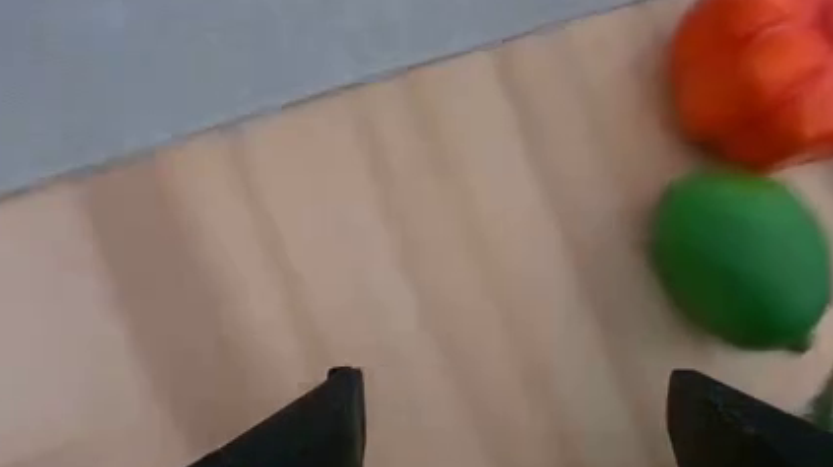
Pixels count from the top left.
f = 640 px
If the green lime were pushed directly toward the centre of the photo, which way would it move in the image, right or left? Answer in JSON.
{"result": "left"}
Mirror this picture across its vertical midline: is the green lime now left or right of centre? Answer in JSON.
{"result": "left"}
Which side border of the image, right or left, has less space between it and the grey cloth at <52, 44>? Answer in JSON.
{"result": "left"}
